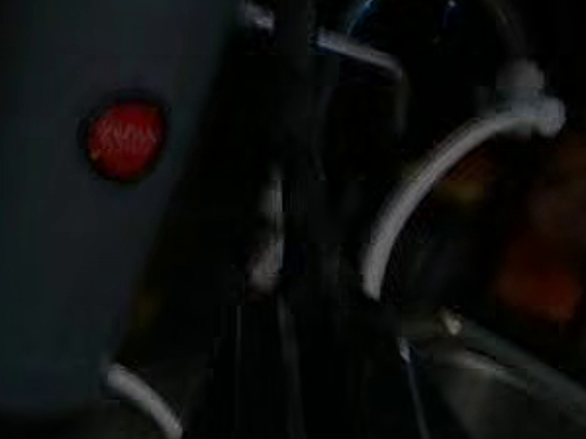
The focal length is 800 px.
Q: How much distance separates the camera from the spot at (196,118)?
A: 424 mm
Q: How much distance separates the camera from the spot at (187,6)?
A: 377 mm
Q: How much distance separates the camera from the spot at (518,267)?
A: 882 mm
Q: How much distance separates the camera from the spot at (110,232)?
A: 413 mm
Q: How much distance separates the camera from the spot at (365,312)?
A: 96 mm
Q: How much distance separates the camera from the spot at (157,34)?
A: 375 mm
